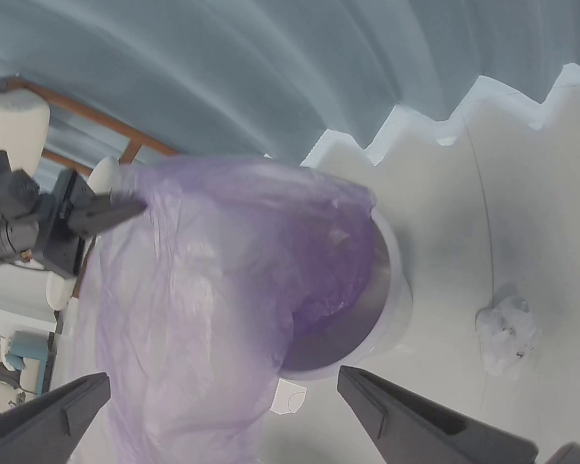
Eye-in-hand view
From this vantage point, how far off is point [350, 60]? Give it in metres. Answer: 0.408 m
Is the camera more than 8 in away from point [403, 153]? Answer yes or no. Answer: yes
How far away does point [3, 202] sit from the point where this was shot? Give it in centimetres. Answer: 11.8 cm
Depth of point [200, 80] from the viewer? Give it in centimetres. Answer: 42.9 cm
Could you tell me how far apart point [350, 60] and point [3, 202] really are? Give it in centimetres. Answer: 52.2 cm
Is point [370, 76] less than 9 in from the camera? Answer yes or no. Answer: no
